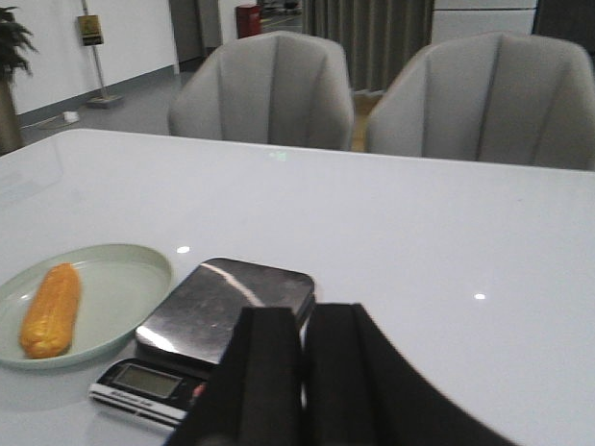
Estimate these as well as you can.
Is the point at (105, 351) nearer the camera than the point at (261, 410), or is it the reverse? Reply in plain English.
Checking the point at (105, 351) against the point at (261, 410), the one with less depth is the point at (261, 410).
What distance is there between the point at (508, 137) and the point at (261, 410)? Reply in plain English.
As the crow flies, the point at (508, 137) to the point at (261, 410) is 1.127 meters.
Is it the case that the point at (203, 395) is closer to the camera than the point at (210, 77)? (yes/no)
Yes.
am i right that the point at (97, 210) is further from camera than the point at (508, 137)
(yes/no)
No.
Report the depth value at the point at (424, 135). Reply in plain English.
The camera sees the point at (424, 135) at a depth of 1.133 meters.
